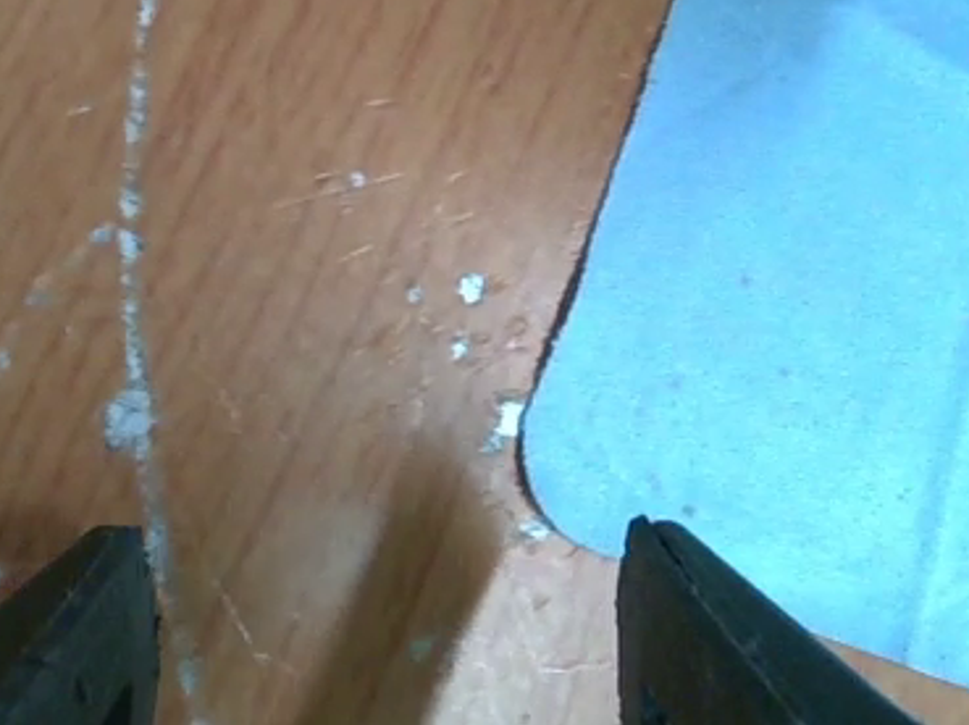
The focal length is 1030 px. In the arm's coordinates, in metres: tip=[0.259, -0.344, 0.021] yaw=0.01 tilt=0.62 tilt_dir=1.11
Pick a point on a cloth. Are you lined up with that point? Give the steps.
Cloth: at (930, 240)
Spot straight below the gripper: (350, 563)
Gap right in the image ≈ 0.076 m
Gap up in the image ≈ 0.035 m
Image right, in the arm's axes = (cos(yaw), sin(yaw)) = (cos(0.01), sin(0.01)) = (1.000, 0.010)
Image up, in the arm's axes = (-sin(yaw), cos(yaw)) = (-0.010, 1.000)
Move = gap right × image right + gap up × image up = 0.076 × (1.000, 0.010) + 0.035 × (-0.010, 1.000) = (0.076, 0.036) m
Goal = tip + move = (0.259, -0.344) + (0.076, 0.036) = (0.335, -0.308) m
Length of the move = √(0.076² + 0.036²) = 0.084 m
Lined up (within 0.02 m)? 0.084 ≥ 0.02, so no
